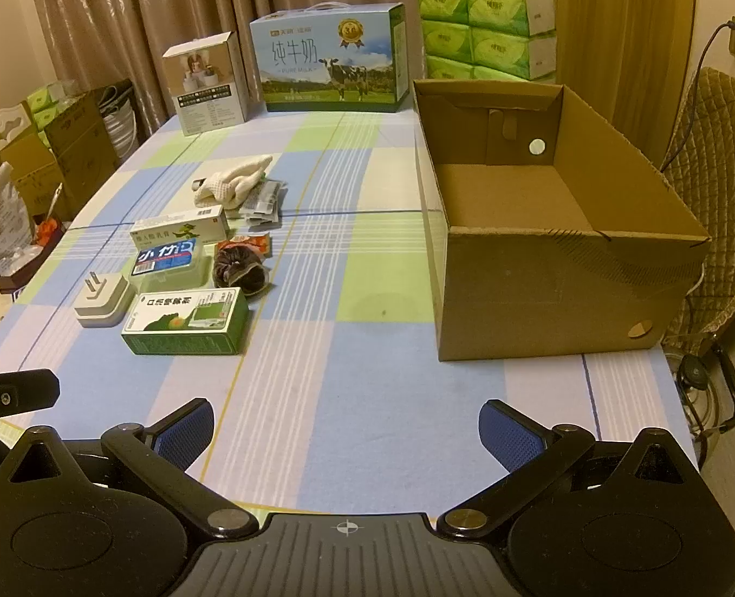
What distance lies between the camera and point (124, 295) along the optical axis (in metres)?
0.401

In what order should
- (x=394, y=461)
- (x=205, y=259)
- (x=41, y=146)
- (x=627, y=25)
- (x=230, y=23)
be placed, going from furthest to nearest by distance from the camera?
(x=230, y=23) → (x=41, y=146) → (x=627, y=25) → (x=205, y=259) → (x=394, y=461)

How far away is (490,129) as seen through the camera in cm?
50.8

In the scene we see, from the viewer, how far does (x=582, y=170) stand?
1.478ft

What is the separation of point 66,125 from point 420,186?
4.276 feet

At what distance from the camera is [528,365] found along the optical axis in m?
0.321

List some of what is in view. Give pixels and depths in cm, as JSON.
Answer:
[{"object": "blue label", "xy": [165, 263], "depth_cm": 40.7}, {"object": "long cream box", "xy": [180, 230], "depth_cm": 46.2}, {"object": "dark scrunchie", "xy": [238, 268], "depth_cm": 38.9}, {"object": "milk carton box", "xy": [332, 66], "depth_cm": 66.8}, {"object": "white cloth", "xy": [234, 183], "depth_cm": 49.2}, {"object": "white plug adapter", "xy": [102, 299], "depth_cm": 37.6}]

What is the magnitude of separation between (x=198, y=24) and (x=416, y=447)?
5.838 ft

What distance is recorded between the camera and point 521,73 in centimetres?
59.9

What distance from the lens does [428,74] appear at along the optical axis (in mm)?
780

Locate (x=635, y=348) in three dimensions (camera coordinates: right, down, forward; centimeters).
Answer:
(24.7, 4.4, 31.3)

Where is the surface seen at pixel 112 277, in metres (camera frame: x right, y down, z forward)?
(-0.294, -0.025, 0.402)

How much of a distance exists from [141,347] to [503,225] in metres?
0.417

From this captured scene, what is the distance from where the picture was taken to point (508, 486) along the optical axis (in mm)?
66

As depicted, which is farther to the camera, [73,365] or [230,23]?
[230,23]

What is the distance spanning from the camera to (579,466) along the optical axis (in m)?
0.074

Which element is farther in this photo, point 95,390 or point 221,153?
point 221,153

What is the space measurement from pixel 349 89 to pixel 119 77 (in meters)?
1.516
